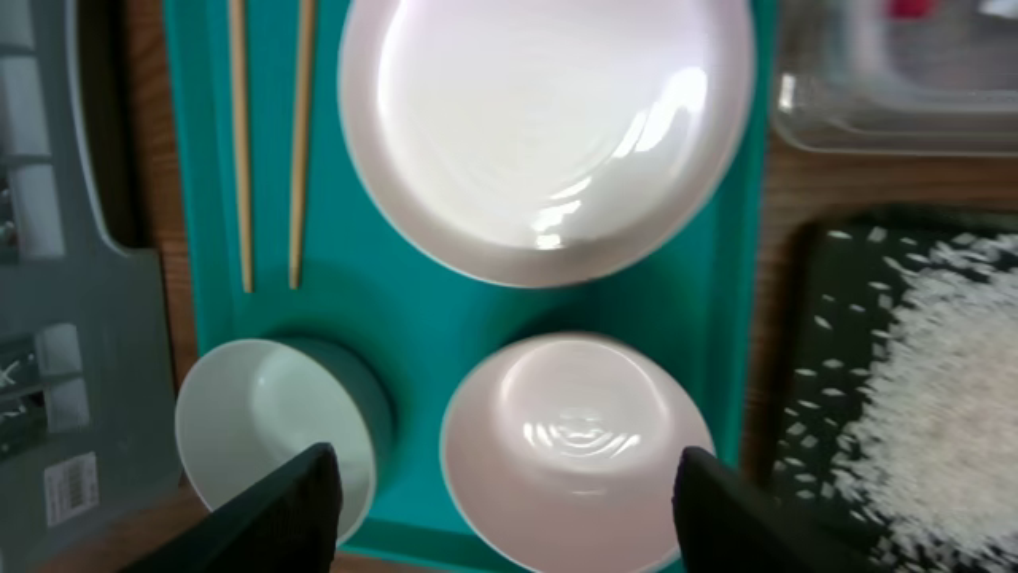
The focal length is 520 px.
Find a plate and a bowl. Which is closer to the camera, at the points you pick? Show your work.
Plate: at (543, 113), depth ~ 24.8 cm
Bowl: at (280, 395), depth ~ 31.2 cm
Compare the depths: 24.8 < 31.2
Closer to the camera: plate
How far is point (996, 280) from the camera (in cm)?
21.7
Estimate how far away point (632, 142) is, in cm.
24.0
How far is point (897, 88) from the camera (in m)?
0.210
